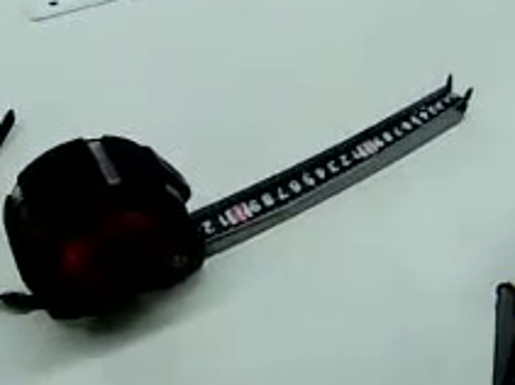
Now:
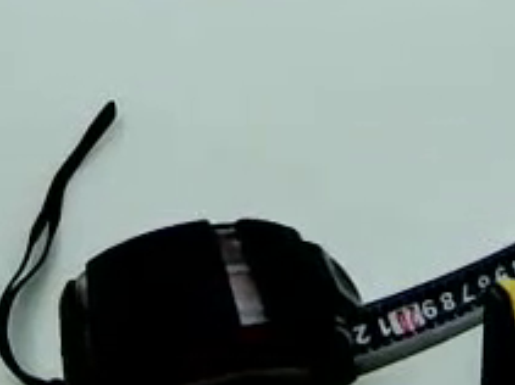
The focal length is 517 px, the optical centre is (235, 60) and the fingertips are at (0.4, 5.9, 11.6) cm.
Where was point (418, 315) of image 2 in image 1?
[247, 210]
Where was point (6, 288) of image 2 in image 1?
out of view
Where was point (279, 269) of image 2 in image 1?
[133, 157]
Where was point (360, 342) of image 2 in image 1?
[207, 232]
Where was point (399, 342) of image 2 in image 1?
[235, 229]
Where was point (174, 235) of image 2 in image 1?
[73, 146]
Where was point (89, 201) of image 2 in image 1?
[7, 177]
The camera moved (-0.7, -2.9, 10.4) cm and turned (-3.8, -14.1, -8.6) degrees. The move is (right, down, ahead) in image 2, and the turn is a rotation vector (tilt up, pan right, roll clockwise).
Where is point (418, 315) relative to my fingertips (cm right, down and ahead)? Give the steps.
Same point in image 1: (247, 210)
Lens distortion: too large to triangulate
Depth by eye ≈ 17.6 cm
Right of the camera ≈ 7.2 cm
Down from the camera ≈ 10.1 cm
From the fingertips = (right, down, depth) − fingertips = (7.2, 10.1, 17.6) − (0.4, 5.9, 11.6) = (6.8, 4.2, 6.0) cm
If I closed now, would that point be between the fingertips? no
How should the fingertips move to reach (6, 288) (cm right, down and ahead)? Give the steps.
Same point in image 1: out of view, so can't triangulate
Depth by eye ≈ 18.0 cm
Right of the camera ≈ -9.3 cm
Down from the camera ≈ 9.3 cm
From the fingertips = (right, down, depth) − fingertips = (-9.3, 9.3, 18.0) − (0.4, 5.9, 11.6) = (-9.7, 3.4, 6.4) cm
If I closed now, would that point be between the fingertips? no
